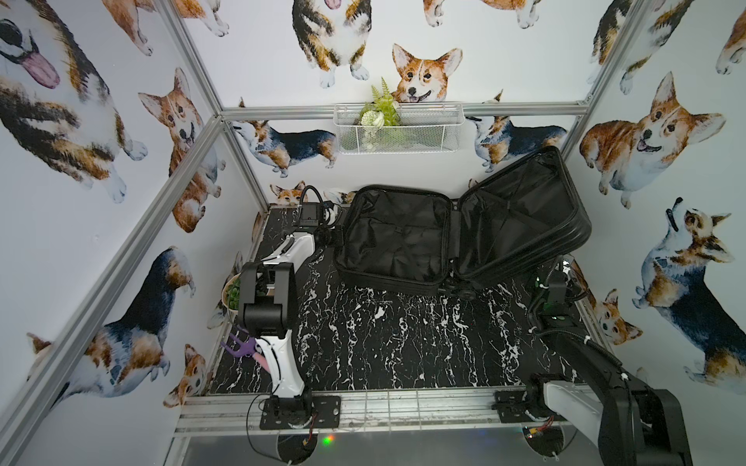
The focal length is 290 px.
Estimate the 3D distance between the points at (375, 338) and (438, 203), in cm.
55.5
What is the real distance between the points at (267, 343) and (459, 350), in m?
0.55
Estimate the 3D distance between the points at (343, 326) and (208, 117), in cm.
77.9
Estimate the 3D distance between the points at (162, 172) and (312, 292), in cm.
53.4
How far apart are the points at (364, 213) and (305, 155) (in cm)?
31.1
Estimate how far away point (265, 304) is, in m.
0.53
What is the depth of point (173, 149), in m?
0.75
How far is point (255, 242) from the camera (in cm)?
118.0
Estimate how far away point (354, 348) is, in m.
0.86
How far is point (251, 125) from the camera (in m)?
0.99
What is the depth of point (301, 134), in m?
1.02
